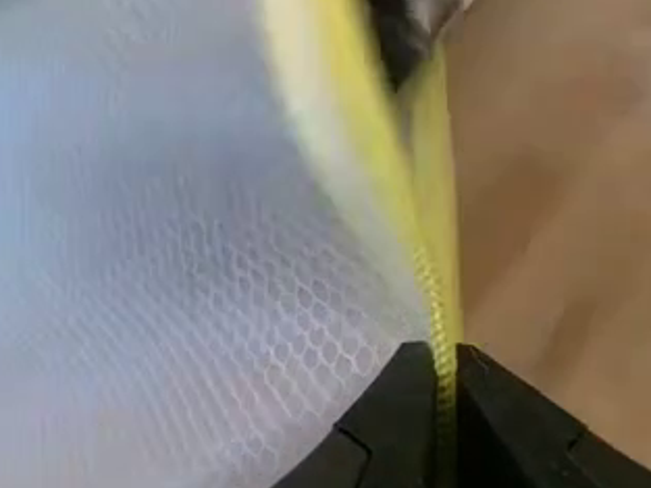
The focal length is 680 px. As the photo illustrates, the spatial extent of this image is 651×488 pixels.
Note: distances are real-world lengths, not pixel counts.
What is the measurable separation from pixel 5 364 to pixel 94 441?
0.156ft

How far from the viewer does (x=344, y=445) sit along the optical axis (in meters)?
0.070

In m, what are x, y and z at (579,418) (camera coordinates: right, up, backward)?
(0.105, -0.072, -0.271)

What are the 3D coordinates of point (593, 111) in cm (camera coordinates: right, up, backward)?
(13.5, 6.7, -33.2)

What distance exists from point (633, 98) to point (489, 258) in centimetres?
12.6

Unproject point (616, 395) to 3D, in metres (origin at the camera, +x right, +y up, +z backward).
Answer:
(0.124, -0.064, -0.276)

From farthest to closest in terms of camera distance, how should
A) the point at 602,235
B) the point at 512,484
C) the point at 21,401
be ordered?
the point at 602,235 > the point at 21,401 > the point at 512,484

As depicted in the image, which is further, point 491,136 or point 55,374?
point 491,136

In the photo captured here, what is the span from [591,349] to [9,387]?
0.230 meters

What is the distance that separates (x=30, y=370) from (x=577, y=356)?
0.707 feet

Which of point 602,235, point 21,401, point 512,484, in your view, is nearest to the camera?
point 512,484

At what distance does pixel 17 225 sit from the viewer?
267 millimetres

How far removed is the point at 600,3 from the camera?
1.182 feet

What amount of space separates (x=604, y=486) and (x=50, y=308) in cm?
22.9

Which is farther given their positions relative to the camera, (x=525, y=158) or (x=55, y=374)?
(x=525, y=158)

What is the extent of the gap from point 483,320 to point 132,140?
16.1 cm

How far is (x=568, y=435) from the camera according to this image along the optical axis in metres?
0.071

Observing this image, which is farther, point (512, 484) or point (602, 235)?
point (602, 235)

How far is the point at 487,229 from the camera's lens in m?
0.299

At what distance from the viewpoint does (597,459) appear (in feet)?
0.212

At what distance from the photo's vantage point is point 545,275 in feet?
0.964

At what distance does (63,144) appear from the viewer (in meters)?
0.275

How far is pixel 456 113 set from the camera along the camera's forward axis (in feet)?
1.055
